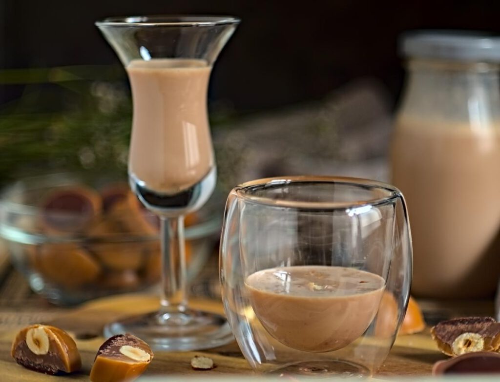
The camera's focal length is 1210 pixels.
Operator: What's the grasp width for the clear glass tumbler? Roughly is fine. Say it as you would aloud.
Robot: sixty-seven millimetres
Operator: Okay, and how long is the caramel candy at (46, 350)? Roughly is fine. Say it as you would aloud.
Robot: twenty-five millimetres
